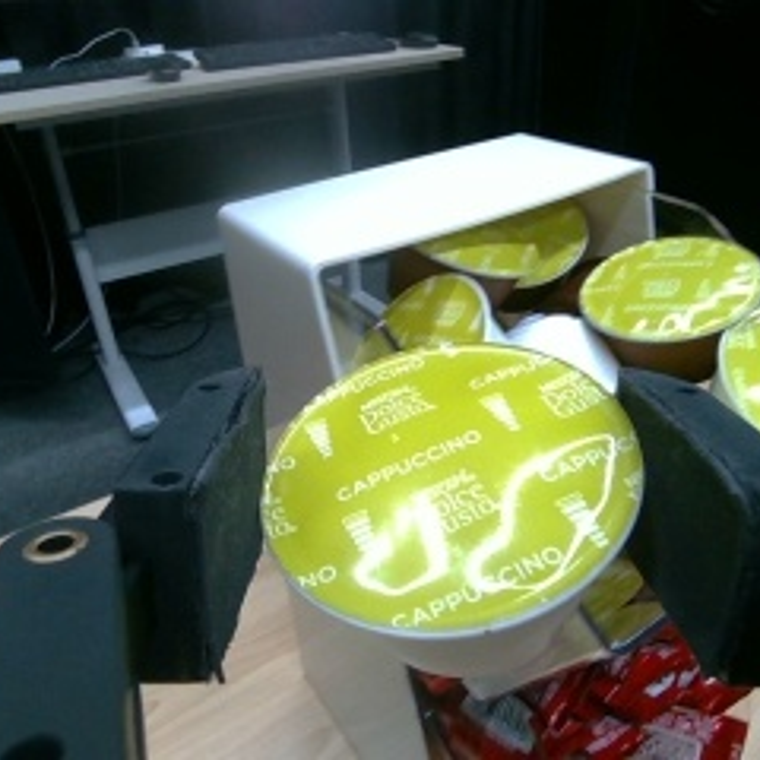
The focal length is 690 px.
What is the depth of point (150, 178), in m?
1.782
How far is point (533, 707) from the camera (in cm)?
21.0
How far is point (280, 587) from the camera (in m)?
0.408
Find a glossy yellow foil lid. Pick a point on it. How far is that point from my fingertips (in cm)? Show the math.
Where the fingertips would meet: at (433, 419), depth ~ 11.2 cm
Glossy yellow foil lid: at (451, 489), depth ~ 8.9 cm
Forward = object depth - fingertip depth = 8.9 - 11.2 = -2.3 cm
Right of the fingertips ~ 0.0 cm
Down from the fingertips ~ 0.8 cm
Straight-line distance = sqrt(forward**2 + right**2 + down**2) = sqrt((-2.3)**2 + 0.0**2 + 0.8**2) = 2.4 cm
